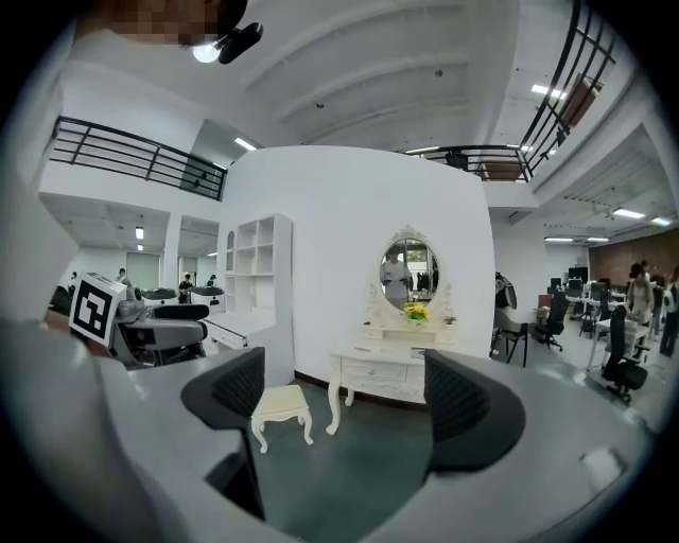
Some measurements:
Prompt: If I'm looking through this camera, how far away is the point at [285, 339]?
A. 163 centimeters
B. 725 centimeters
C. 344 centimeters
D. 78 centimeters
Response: A.

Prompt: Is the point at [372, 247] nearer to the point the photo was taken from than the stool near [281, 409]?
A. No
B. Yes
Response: A.

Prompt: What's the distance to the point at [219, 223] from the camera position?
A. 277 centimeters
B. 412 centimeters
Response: A.

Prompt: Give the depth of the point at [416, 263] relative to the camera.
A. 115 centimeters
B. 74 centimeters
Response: A.

